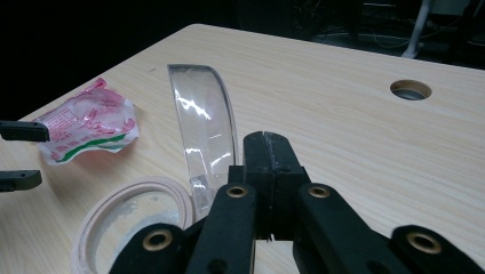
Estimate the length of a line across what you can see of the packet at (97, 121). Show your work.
Physical size ≈ 14.1 cm
Edge pixels: (44, 155), (129, 101)
Size in pixels = √((129 - 44)² + (155 - 101)²) = 101 px
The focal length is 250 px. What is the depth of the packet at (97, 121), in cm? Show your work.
Depth = focal length × physical size / size in pixels = 250 × 14.1 / 101 = 34.9 cm
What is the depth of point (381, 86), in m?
0.36
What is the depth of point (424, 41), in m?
1.55
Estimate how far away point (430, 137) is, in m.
0.28
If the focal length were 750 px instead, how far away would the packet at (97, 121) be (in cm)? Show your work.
Depth = focal length × physical size / size in pixels = 750 × 14.1 / 101 = 104.7 cm
